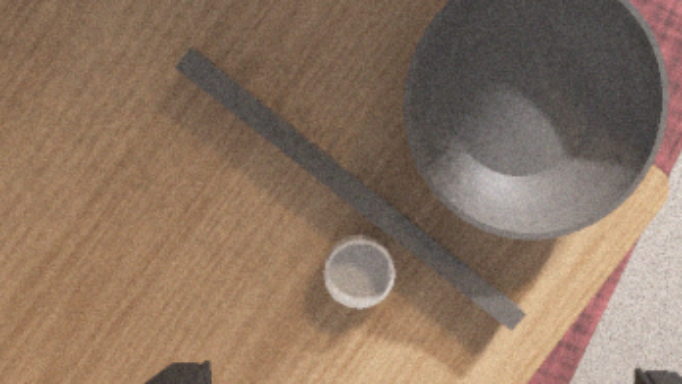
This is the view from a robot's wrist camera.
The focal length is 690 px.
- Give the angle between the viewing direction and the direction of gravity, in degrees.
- about 8 degrees
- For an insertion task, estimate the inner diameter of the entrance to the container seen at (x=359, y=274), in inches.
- about 1.2 inches
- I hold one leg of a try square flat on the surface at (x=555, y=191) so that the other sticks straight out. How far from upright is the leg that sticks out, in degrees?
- about 41 degrees
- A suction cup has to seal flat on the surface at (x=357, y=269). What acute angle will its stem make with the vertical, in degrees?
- about 0 degrees
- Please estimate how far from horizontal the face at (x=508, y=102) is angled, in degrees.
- about 0 degrees
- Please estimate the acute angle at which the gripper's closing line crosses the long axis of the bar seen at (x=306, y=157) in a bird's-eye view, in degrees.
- about 39 degrees
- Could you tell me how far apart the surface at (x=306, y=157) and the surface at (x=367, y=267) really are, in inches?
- about 2.6 inches
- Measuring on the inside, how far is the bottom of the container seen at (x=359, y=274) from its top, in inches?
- about 0.5 inches
